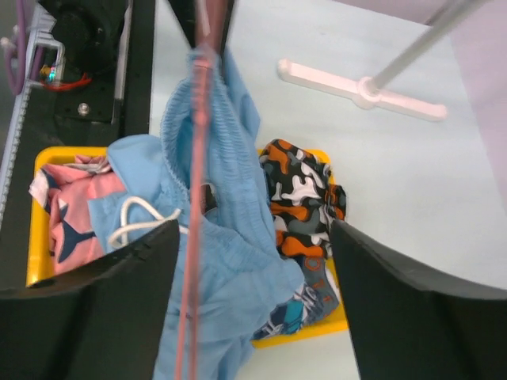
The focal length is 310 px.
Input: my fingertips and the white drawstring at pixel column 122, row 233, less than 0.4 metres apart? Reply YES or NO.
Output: YES
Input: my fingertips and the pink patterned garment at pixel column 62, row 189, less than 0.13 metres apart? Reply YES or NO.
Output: NO
